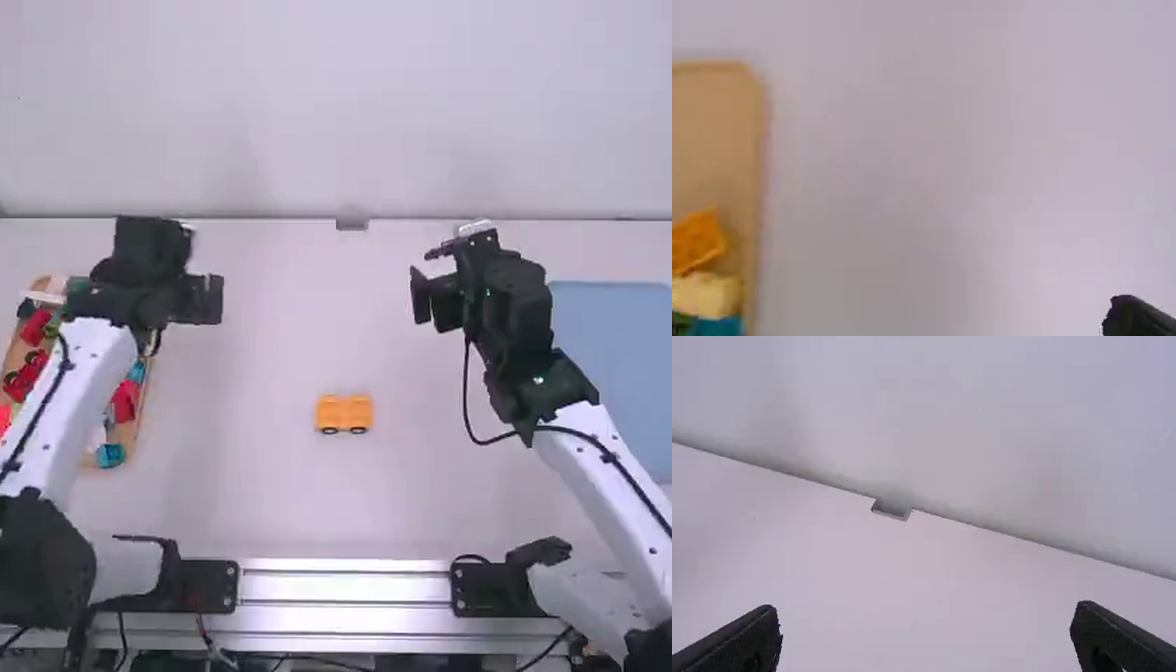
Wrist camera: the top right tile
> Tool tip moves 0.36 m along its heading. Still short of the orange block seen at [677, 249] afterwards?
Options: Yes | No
No
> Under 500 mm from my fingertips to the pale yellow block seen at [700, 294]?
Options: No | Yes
Yes
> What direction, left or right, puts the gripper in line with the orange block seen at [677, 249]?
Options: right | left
left
